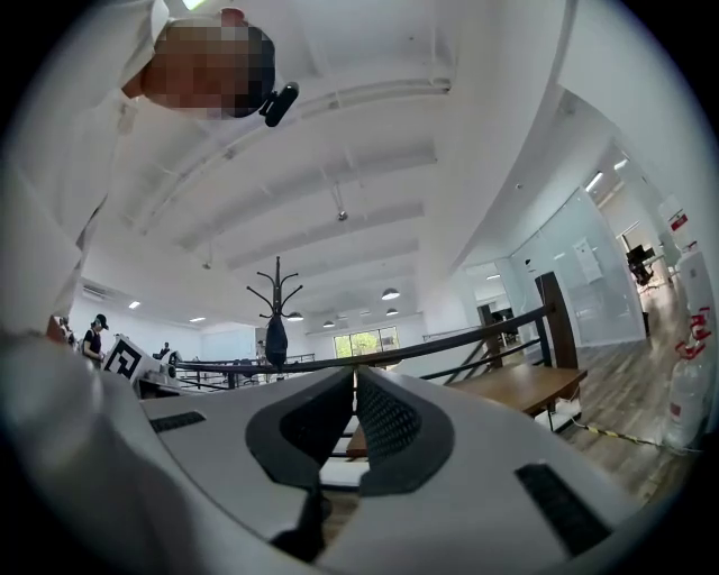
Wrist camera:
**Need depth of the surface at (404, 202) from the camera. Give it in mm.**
The distance between the lens and the surface at (404, 202) is 3583 mm.

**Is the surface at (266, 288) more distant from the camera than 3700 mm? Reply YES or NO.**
YES

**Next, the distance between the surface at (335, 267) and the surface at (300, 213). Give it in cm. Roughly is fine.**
The estimated distance from the surface at (300, 213) to the surface at (335, 267) is 240 cm.

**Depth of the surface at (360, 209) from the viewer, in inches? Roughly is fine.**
The surface at (360, 209) has a depth from the camera of 141 in.

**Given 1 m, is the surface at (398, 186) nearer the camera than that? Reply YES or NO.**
NO

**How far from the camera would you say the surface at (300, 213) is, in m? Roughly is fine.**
The distance from the camera to the surface at (300, 213) is 3.37 m.

